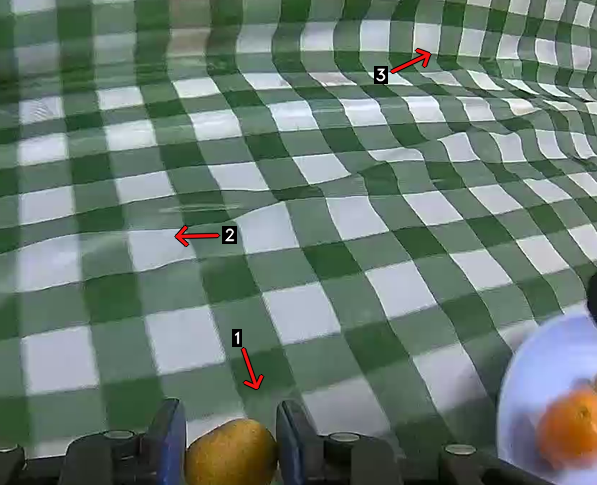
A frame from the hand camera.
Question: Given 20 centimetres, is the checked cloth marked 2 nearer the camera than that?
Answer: No.

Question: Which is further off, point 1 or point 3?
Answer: Point 3.

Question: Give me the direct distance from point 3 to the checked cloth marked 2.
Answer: It's about 36.9 centimetres.

